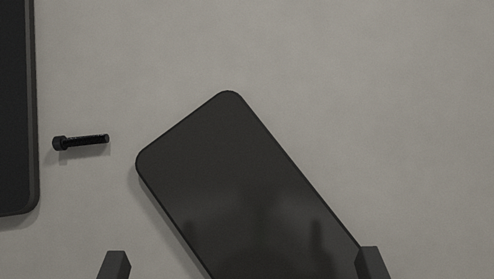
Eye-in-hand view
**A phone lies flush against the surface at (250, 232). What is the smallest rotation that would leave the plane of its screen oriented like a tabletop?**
0°

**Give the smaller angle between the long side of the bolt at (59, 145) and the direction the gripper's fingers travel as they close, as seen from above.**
5°

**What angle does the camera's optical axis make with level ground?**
81°

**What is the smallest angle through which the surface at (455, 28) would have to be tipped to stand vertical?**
90°

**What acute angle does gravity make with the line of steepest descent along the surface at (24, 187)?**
90°

